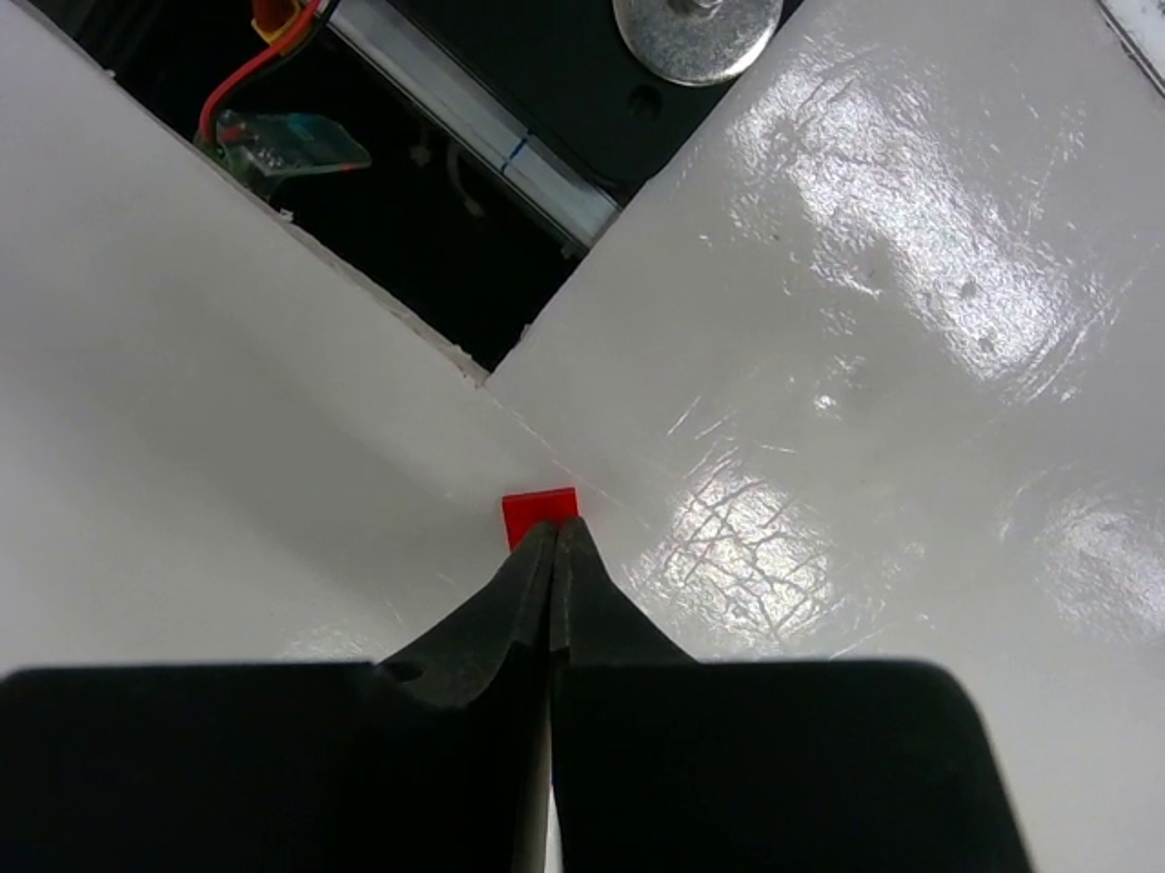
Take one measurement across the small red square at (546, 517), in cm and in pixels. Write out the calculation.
Real size ≈ 1.6 cm
Endpoints: (504, 523), (578, 514)
Size in the image = sqrt((578 - 504)^2 + (523 - 514)^2) = 75 px
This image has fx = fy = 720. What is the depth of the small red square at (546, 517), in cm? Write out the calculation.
Distance = focal length * real size / size in the image = 720 * 1.6 / 75 = 15.4 cm
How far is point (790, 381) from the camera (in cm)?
15.2
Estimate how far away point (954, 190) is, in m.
0.14
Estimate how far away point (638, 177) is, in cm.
13.4
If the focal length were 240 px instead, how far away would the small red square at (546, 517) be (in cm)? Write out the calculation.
Distance = focal length * real size / size in the image = 240 * 1.6 / 75 = 5.1 cm
